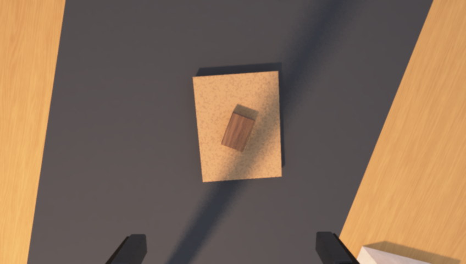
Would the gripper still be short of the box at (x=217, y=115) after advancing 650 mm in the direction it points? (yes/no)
No
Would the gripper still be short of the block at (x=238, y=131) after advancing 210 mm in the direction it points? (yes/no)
Yes
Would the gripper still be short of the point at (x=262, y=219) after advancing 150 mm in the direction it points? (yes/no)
Yes
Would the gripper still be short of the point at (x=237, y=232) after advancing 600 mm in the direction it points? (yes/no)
No
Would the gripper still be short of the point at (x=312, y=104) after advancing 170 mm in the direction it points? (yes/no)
Yes
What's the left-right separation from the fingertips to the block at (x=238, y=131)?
Right 1.3 cm
